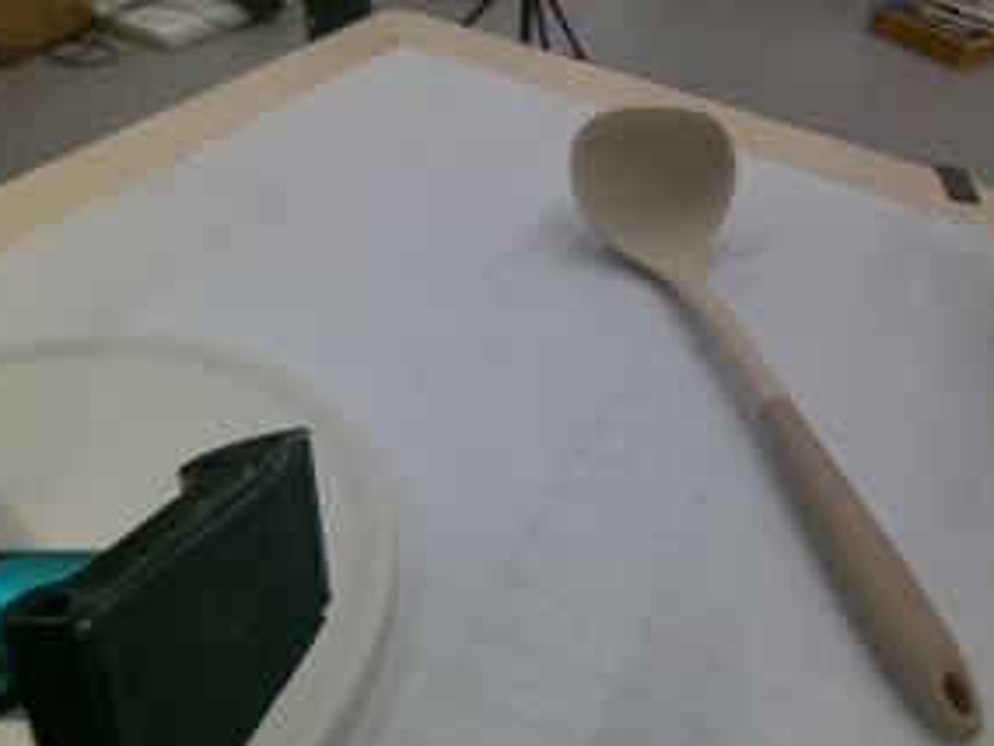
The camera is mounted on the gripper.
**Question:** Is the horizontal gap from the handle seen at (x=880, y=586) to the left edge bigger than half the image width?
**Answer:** yes

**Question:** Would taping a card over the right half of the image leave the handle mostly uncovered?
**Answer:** no

